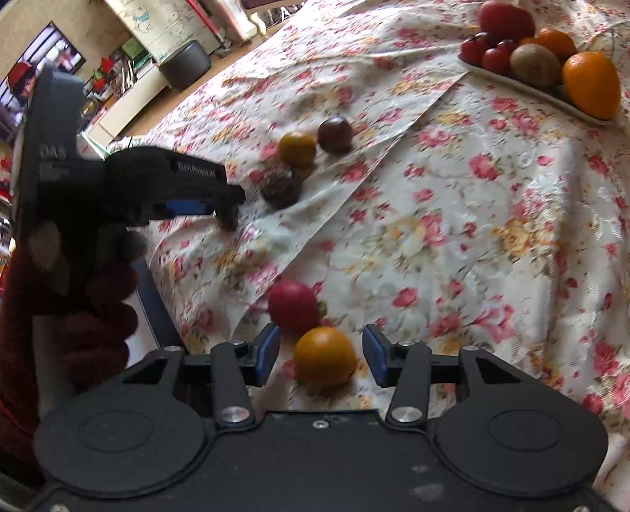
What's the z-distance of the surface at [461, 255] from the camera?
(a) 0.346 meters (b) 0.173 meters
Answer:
(b) 0.173 meters
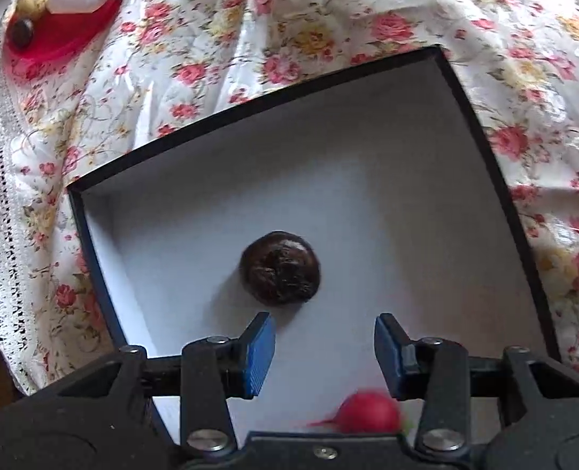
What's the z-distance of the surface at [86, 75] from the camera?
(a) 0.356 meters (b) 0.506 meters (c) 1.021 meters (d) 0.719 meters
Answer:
(a) 0.356 meters
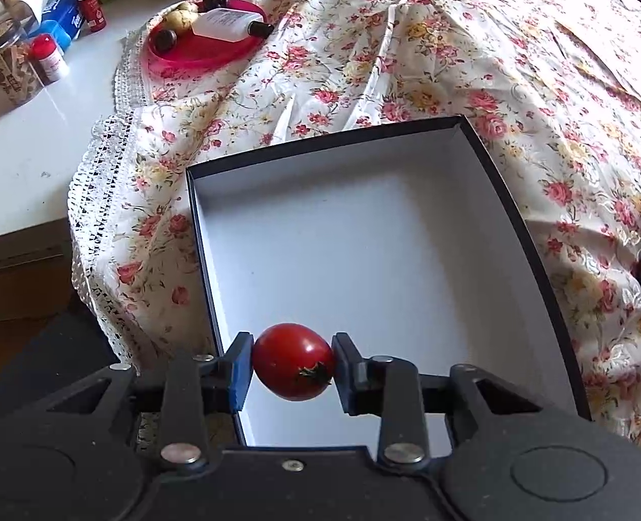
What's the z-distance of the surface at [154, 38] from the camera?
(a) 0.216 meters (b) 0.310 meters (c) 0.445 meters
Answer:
(c) 0.445 meters
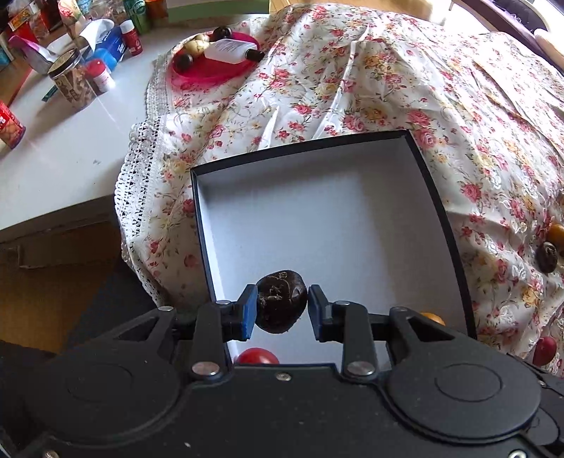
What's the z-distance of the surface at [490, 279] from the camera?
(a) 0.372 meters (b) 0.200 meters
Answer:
(b) 0.200 meters
